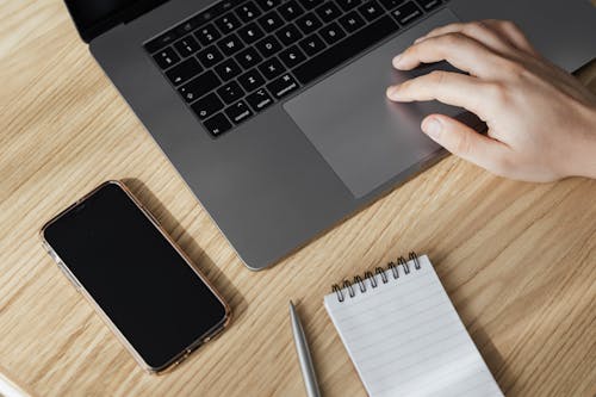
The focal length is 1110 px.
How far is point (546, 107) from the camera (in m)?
0.858
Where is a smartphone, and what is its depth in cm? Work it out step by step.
Location: (136, 277)
Endpoints: (72, 205), (198, 346)
Size in pixels = sqrt((198 - 72)^2 + (346 - 205)^2) = 189 px
True size: about 14.0 cm
Distance = focal length * true size / size in pixels = 1110 * 14.0 / 189 = 82.2 cm
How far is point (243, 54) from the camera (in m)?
0.897
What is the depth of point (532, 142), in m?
0.846
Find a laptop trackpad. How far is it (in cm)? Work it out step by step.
Location: (370, 117)
Endpoints: (336, 172), (444, 10)
Size in pixels = sqrt((444 - 336)^2 + (172 - 10)^2) = 195 px
True size: about 15.3 cm
Distance = focal length * true size / size in pixels = 1110 * 15.3 / 195 = 87.1 cm
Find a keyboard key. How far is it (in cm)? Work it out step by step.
Location: (345, 49)
Endpoints: (297, 78), (393, 22)
Size in pixels = sqrt((393 - 297)^2 + (78 - 22)^2) = 111 px
True size: about 9.1 cm
Distance = focal length * true size / size in pixels = 1110 * 9.1 / 111 = 91.0 cm
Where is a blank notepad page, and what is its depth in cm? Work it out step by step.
Location: (408, 337)
Endpoints: (341, 290), (501, 395)
Size in pixels = sqrt((501 - 341)^2 + (395 - 290)^2) = 191 px
True size: about 13.9 cm
Distance = focal length * true size / size in pixels = 1110 * 13.9 / 191 = 80.8 cm
